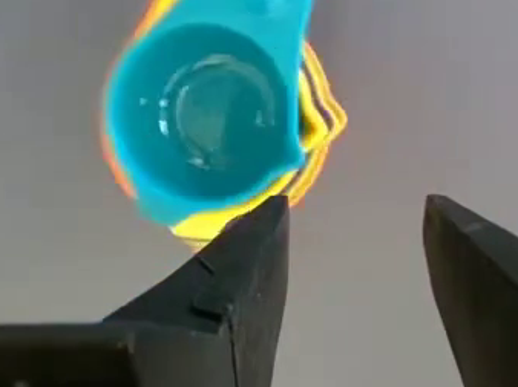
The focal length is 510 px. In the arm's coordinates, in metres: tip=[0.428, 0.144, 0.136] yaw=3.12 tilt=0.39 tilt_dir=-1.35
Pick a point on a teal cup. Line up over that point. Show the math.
Teal cup: pixel (209, 118)
Going straight down, the gripper lands at: (367, 185)
Gap right in the picture ≈ -0.060 m
Gap up in the picture ≈ 0.029 m
Picture right, in the arm's axes = (cos(yaw), sin(yaw)) = (cos(3.12), sin(3.12)) = (-1.000, 0.022)
Picture up, in the arm's axes = (-sin(yaw), cos(yaw)) = (-0.022, -1.000)
Move = gap right × picture right + gap up × picture up = -0.060 × (-1.000, 0.022) + 0.029 × (-0.022, -1.000) = (0.059, -0.030) m
Goal = tip + move = (0.428, 0.144) + (0.059, -0.030) = (0.487, 0.114) m
Length of the move = √(0.059² + (-0.030)²) = 0.066 m
Lined up before moving (within 0.02 m)? 0.066 ≥ 0.02, so no
